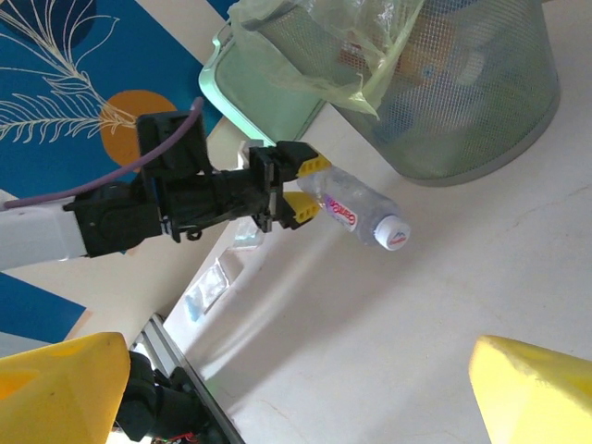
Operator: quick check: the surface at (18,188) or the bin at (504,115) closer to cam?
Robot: The bin at (504,115)
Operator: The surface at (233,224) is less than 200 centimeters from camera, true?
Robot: Yes
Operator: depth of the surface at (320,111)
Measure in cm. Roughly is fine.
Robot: 78 centimeters
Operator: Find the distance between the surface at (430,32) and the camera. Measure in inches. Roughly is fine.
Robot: 12 inches
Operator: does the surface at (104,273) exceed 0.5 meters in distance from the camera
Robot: Yes
